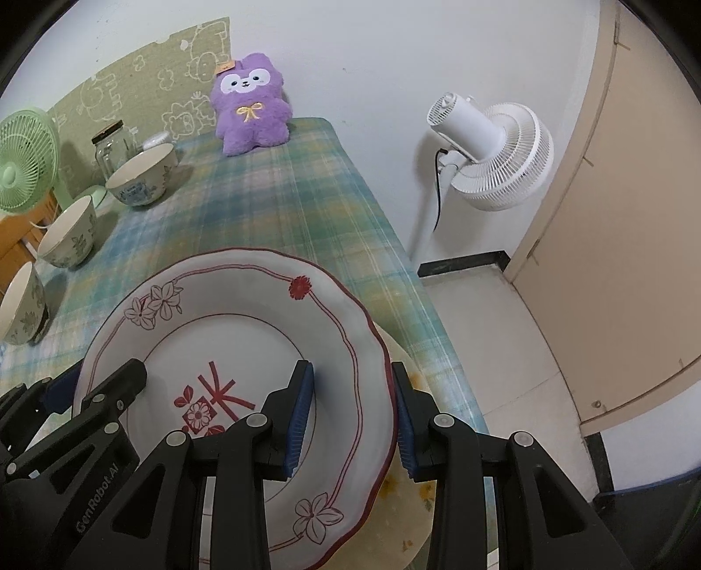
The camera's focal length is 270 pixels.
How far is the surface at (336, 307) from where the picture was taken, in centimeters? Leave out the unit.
12.6
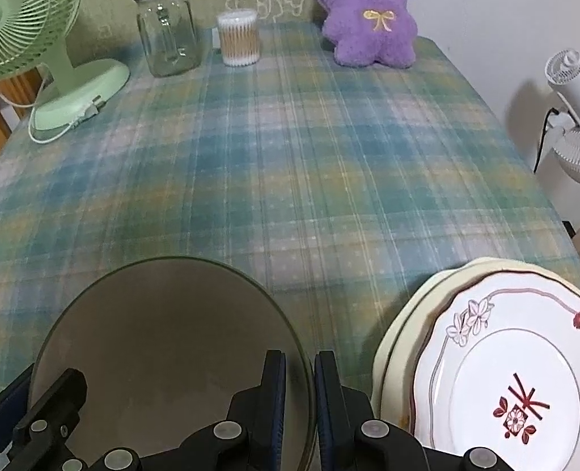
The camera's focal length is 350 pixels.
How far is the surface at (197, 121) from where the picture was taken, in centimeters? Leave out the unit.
37.3
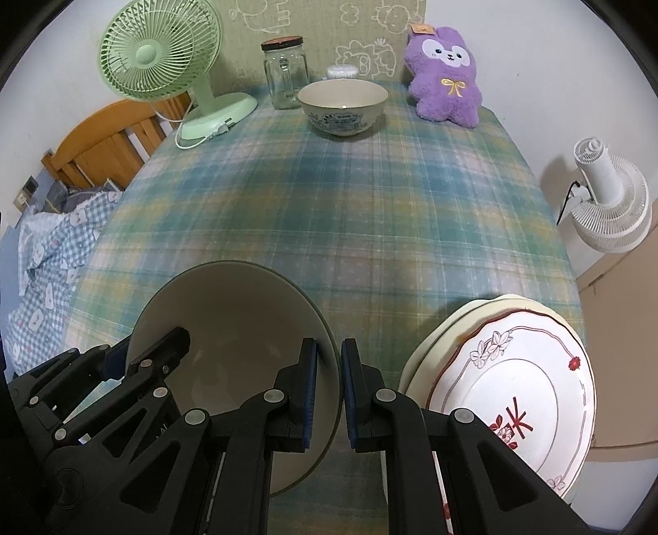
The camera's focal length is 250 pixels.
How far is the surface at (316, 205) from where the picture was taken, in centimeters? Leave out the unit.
26.8
